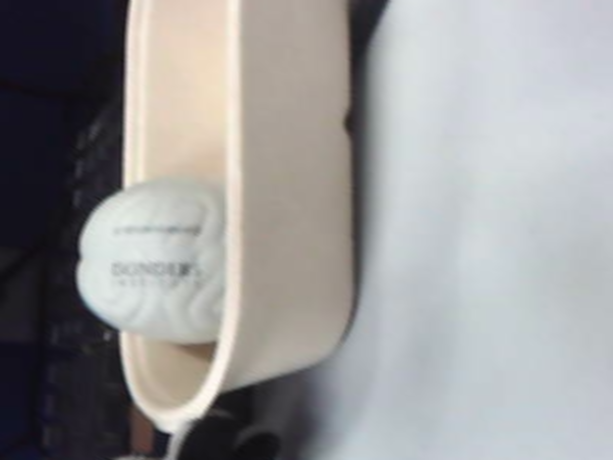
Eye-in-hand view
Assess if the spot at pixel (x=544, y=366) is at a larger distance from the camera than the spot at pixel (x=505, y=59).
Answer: No.
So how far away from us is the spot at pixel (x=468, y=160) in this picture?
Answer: It's 176 millimetres away.
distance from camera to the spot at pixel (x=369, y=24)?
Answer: About 232 millimetres.
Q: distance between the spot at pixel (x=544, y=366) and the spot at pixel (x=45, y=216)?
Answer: Around 425 millimetres, point to point.
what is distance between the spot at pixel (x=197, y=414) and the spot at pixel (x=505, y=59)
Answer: 122 millimetres
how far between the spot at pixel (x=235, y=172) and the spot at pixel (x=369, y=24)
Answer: Estimated: 82 millimetres.
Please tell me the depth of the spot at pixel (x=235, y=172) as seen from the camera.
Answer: Estimated at 182 millimetres.
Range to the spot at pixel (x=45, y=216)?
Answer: It's roughly 496 millimetres from the lens.
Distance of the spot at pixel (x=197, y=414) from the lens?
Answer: 192 millimetres or so.
